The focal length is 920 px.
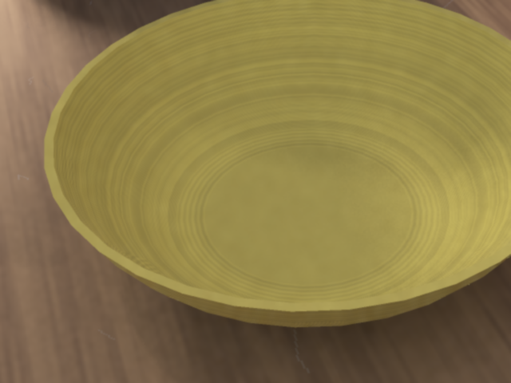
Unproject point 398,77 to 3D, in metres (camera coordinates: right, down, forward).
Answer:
(0.056, -0.045, 0.361)

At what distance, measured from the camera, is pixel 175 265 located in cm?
30.4

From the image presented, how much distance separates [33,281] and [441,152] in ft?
0.507

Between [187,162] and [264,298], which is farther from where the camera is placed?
[187,162]

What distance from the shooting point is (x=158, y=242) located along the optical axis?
312mm

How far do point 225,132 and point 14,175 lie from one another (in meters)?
0.084

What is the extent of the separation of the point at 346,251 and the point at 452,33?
98 mm

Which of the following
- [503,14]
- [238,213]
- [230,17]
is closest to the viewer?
[238,213]

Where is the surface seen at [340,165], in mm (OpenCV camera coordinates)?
(32, -10, 349)

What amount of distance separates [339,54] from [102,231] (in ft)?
0.439

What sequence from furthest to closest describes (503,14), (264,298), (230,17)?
(503,14) → (230,17) → (264,298)

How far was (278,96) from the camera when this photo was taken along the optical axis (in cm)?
36.9

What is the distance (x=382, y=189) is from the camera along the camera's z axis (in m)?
0.338

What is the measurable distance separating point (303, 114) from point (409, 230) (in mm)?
74

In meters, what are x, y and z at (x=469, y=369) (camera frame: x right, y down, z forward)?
(0.065, 0.054, 0.279)

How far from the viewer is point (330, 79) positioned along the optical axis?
1.211ft

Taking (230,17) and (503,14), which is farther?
(503,14)

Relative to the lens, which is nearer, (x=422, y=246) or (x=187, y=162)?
(x=422, y=246)

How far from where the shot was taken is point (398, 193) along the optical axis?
1.101ft

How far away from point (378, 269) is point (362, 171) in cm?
5.2

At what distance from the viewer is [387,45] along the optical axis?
363 millimetres

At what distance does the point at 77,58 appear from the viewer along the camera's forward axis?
1.390ft

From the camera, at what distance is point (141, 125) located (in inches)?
13.56
